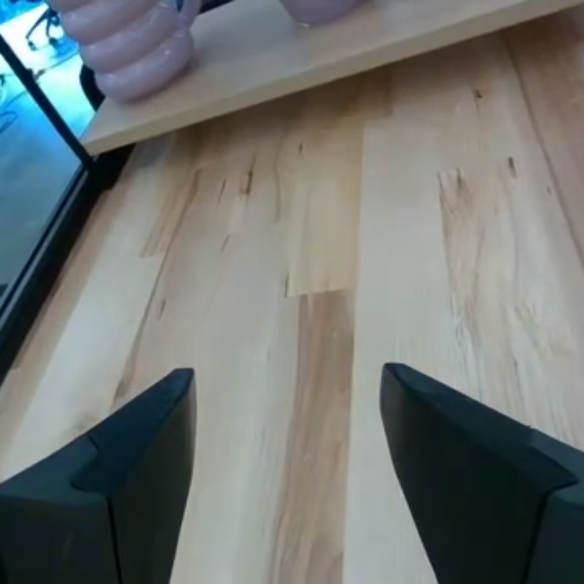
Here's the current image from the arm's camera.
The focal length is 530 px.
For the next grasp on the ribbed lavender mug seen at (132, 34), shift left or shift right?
left
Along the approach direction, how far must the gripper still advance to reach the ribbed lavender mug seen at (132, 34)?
33.5cm
